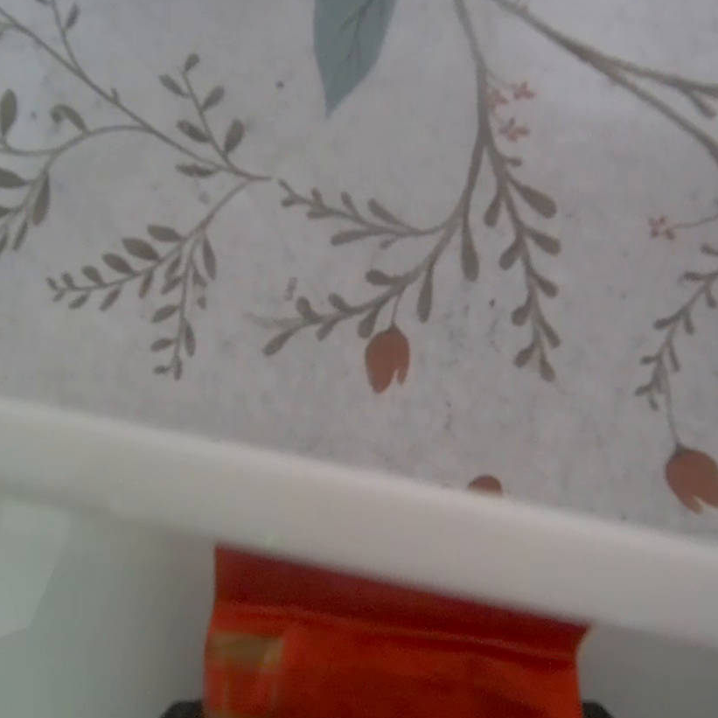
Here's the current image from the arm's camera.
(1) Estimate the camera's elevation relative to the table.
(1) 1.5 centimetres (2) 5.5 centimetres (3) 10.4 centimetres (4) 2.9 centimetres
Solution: (3)
